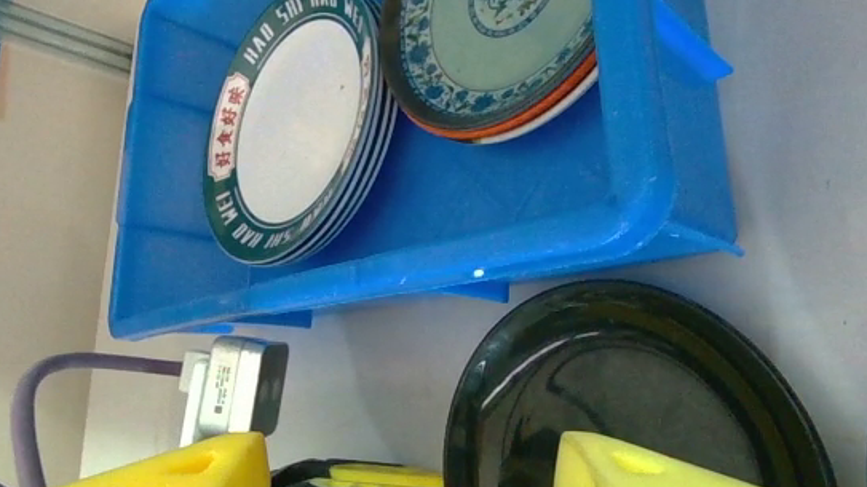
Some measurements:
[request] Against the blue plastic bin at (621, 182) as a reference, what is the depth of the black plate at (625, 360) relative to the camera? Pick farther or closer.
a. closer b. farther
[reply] b
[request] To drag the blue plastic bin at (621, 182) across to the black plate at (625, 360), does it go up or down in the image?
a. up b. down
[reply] b
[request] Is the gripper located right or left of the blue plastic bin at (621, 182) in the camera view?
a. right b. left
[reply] b
